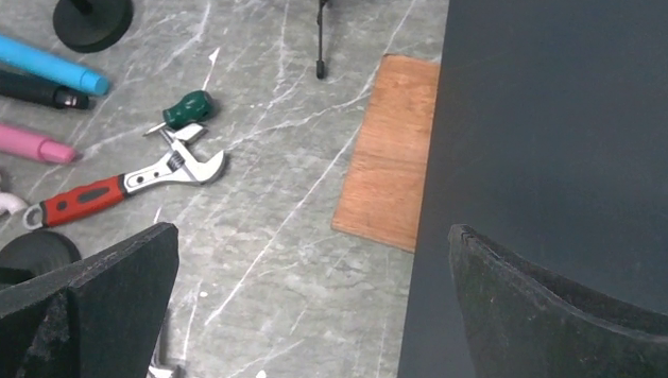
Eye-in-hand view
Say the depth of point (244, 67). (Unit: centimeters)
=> 57.6
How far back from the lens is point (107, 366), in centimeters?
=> 10.4
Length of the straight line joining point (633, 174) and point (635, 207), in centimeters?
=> 1.9
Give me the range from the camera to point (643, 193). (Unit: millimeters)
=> 242
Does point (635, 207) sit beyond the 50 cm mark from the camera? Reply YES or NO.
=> NO
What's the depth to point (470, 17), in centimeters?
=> 47.6
